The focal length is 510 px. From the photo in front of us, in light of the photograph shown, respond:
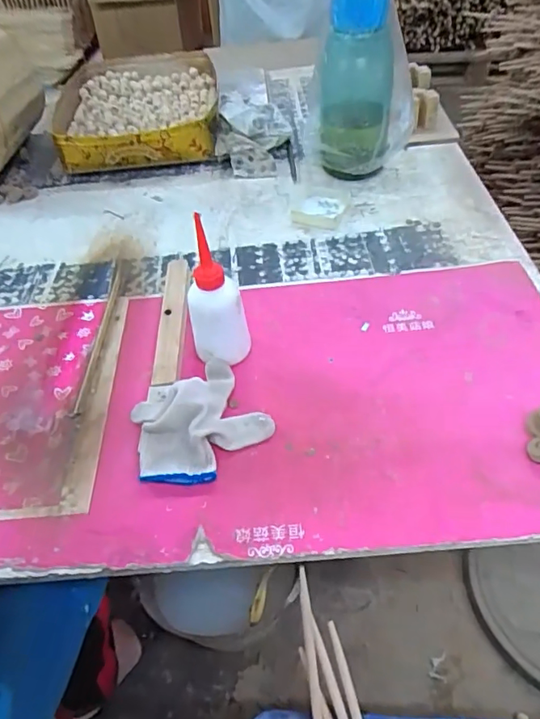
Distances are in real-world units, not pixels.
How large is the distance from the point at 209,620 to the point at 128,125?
87.8cm

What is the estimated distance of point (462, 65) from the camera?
7.409 ft

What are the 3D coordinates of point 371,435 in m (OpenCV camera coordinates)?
(0.101, 0.075, 0.504)

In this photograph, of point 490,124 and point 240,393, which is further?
point 490,124

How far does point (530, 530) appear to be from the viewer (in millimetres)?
424

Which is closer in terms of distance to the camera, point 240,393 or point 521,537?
point 521,537

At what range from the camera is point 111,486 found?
48.0cm

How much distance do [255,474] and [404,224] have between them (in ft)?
1.431

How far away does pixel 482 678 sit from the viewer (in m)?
0.903

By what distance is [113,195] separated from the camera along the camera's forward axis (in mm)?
837

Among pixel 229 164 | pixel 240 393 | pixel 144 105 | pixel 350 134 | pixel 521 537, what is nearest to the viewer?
pixel 521 537

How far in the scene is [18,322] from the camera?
0.642 meters

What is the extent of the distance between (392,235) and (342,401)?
0.297 metres

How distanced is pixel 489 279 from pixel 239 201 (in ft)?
1.283

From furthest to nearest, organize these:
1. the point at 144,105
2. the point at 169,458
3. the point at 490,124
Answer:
the point at 490,124
the point at 144,105
the point at 169,458

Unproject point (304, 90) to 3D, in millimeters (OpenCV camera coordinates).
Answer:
(73, -573, 1076)

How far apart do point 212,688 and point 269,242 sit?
793mm

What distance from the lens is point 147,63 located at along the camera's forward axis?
1.085 meters

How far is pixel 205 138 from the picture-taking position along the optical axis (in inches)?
34.02

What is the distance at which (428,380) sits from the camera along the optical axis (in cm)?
53.8

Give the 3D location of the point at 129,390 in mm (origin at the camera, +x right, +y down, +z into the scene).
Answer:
(-154, 34, 556)

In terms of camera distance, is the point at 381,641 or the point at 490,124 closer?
the point at 381,641

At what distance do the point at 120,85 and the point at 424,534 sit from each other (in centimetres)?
102.3
